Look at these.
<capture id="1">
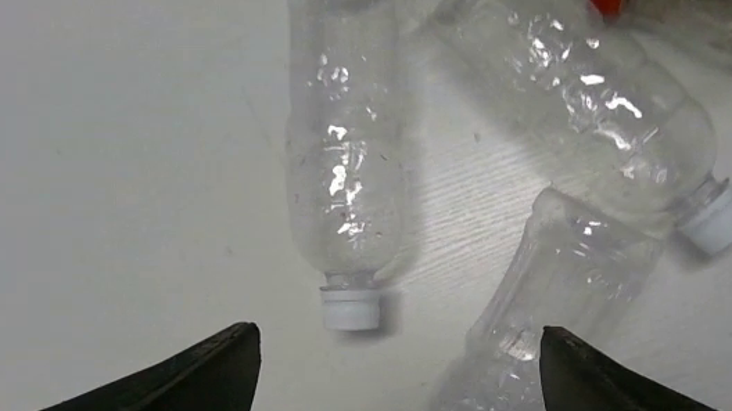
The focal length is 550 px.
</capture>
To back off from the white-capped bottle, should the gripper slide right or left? Left
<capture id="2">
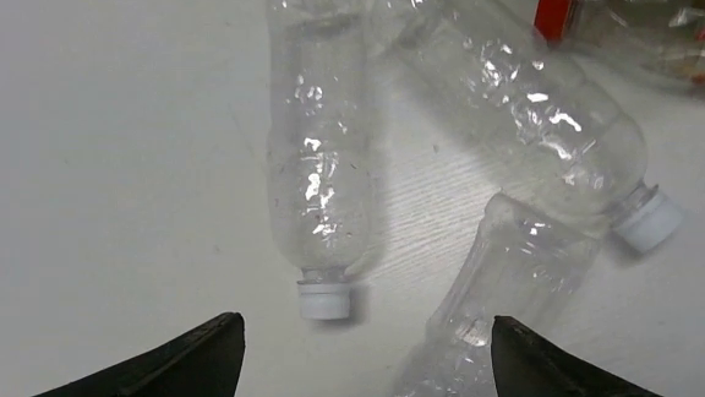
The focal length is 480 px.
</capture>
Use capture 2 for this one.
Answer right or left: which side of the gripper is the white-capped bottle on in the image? Right
